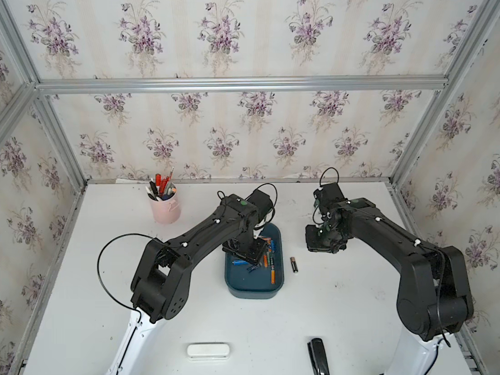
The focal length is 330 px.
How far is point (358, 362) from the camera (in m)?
0.830
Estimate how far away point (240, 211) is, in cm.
70.8
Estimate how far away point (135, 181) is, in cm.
125.4
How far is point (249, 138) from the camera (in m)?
1.140
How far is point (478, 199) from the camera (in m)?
0.908
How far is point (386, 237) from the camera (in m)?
0.587
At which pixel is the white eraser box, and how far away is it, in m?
(202, 350), 0.809 m
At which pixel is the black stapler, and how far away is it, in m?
(318, 356), 0.807 m
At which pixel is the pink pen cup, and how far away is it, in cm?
(169, 210), 103.9 cm
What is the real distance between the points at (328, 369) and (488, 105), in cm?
80.1
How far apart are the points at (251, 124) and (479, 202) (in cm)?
69.5
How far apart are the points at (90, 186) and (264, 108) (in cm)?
70.0
